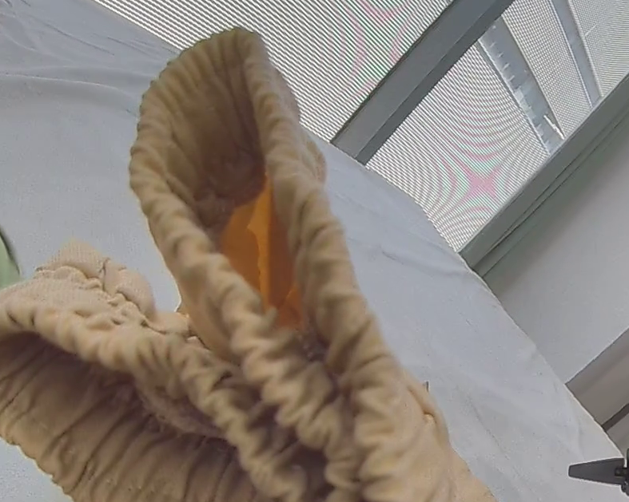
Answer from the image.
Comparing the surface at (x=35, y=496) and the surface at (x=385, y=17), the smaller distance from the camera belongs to the surface at (x=35, y=496).
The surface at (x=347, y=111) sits 4.9 feet from the camera.
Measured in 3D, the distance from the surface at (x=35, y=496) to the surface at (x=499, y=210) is 7.2 feet.
